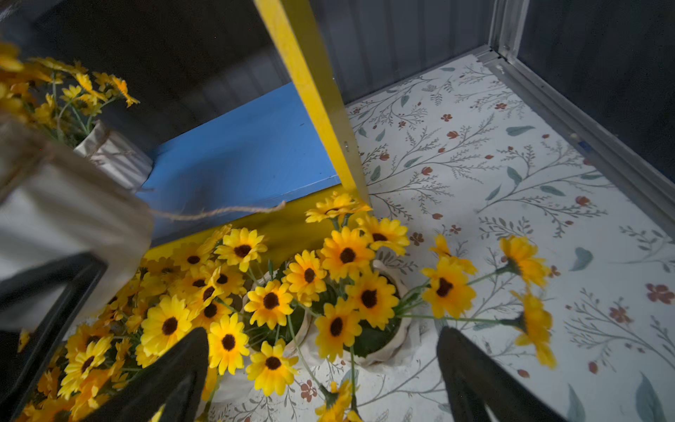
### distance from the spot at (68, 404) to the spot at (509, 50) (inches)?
I'd say 30.3 in.

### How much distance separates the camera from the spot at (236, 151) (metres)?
Around 0.305 m.

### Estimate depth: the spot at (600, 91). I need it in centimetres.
Roughly 31.9 cm from the viewpoint.

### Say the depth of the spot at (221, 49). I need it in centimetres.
It's roughly 45.7 cm from the lens.

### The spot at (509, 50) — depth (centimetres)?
That's 45.2 cm.

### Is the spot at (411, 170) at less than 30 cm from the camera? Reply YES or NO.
NO

